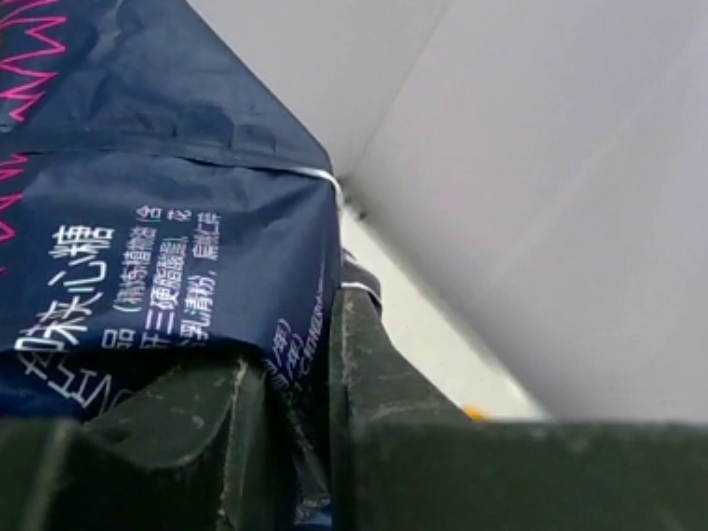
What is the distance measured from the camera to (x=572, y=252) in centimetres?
83.3

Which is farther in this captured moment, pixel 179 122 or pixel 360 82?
pixel 360 82

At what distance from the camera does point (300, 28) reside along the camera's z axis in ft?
2.24

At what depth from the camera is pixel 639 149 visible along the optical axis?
0.75 metres

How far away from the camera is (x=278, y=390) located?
108mm

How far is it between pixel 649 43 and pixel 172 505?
2.484 ft

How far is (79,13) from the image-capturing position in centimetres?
13.0

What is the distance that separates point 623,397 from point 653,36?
15.76 inches

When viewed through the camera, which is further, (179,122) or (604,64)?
(604,64)

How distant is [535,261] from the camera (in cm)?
86.7

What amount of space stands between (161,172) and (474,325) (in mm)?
857

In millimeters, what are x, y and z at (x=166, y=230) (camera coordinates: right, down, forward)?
(-28, -5, 108)

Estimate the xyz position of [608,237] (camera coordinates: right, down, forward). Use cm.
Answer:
(27.6, -3.1, 79.9)

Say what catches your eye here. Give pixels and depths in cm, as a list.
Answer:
- blue bag [92, 196]: 10.9 cm

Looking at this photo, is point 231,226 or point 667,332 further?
point 667,332

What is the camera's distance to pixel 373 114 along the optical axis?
0.92 metres

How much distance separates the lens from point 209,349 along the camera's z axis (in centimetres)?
10.2

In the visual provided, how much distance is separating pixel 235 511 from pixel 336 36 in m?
0.70
